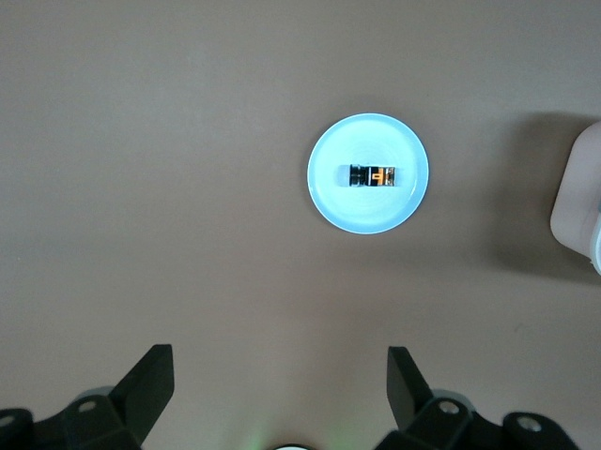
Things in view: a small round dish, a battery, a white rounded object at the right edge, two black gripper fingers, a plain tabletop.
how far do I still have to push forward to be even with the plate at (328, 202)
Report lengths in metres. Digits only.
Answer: 0.429
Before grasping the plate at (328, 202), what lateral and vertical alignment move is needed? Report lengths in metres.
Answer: 0.049 to the right, then 0.068 up
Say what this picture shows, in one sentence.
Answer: A wrist camera view of a light blue round plate holding a battery on a plain grey-beige surface, with black gripper fingers at the bottom and part of a white rounded object at the right edge.
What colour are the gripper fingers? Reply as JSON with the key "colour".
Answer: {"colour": "black"}
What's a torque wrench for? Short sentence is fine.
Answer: It tightens bolts and nuts to a set torque.
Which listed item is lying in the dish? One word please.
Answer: Battery
